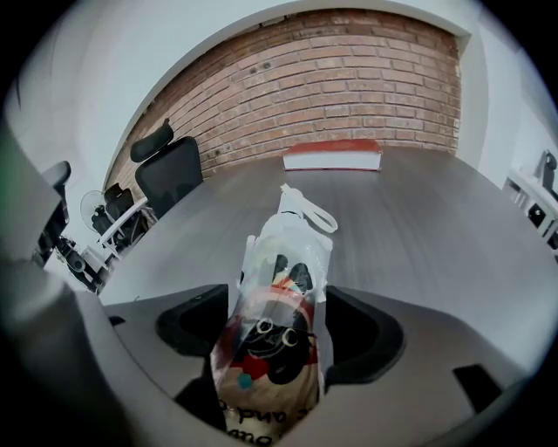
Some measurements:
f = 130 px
A straight line from the black chair at 171,170 to the red book at 332,154 would be 890 millimetres long.
A straight line from the spot at pixel 212,179 to the spot at pixel 211,218 would be 401 millimetres long.
A straight line from the spot at pixel 181,190 to the spot at pixel 316,125 would be 872 millimetres long.
A straight line from the spot at pixel 350,265 to the spot at pixel 323,130 would be 703 millimetres long.
